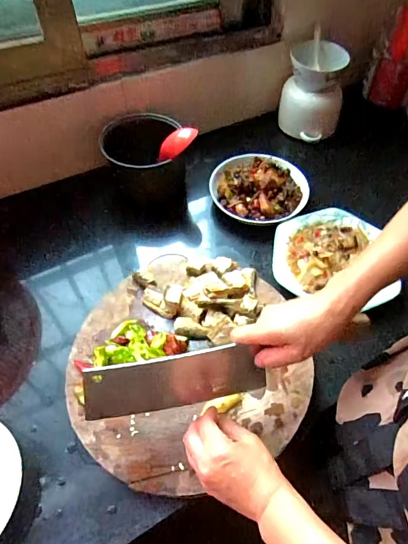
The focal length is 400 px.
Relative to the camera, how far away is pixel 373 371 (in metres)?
0.44

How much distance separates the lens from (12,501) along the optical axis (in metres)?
0.45

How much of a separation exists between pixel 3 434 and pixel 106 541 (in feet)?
0.55

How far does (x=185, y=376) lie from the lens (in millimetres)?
434

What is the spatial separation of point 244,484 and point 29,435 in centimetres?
27.5

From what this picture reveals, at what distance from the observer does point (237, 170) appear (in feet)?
2.47

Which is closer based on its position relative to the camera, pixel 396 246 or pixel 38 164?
pixel 396 246

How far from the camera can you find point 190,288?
575mm

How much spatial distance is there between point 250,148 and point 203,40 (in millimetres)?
280

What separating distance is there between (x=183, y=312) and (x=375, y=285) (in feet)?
0.87

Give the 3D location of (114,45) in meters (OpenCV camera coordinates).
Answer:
(-0.134, -0.361, 0.682)

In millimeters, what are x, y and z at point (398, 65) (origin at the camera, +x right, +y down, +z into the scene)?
(413, -430, 812)

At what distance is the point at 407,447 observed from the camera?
0.854 feet

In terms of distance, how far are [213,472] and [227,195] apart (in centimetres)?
45.1

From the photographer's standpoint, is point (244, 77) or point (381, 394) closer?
point (381, 394)

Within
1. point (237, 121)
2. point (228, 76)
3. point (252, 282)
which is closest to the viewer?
point (252, 282)

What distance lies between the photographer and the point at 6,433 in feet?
1.60

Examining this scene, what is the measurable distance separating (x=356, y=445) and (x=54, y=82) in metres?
0.66

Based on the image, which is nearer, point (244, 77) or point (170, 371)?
point (170, 371)

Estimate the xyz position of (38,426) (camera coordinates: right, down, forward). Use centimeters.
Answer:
(-19.4, 18.9, 51.2)

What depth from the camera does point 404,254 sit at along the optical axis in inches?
14.80

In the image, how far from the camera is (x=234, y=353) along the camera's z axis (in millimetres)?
431

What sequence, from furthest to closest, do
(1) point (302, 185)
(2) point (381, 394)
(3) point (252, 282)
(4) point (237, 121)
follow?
(4) point (237, 121), (1) point (302, 185), (3) point (252, 282), (2) point (381, 394)
